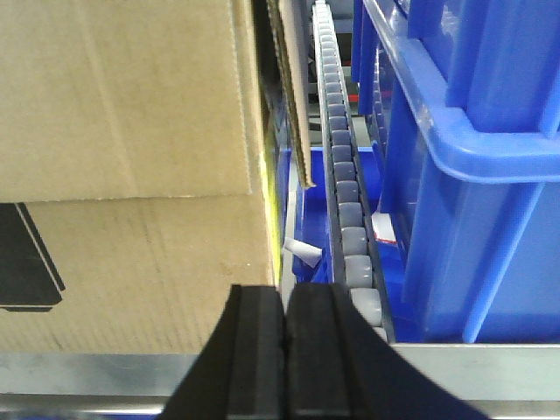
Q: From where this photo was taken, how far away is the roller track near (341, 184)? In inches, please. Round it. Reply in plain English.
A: 19 inches.
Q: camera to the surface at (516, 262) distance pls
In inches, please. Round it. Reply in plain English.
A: Looks like 10 inches.
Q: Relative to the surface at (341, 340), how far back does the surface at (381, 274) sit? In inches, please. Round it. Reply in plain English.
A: Just about 11 inches.
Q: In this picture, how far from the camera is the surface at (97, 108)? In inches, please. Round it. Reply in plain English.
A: Roughly 7 inches.
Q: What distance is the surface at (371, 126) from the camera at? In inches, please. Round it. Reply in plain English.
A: The surface at (371, 126) sits about 22 inches away.
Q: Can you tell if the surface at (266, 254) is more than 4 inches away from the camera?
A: yes
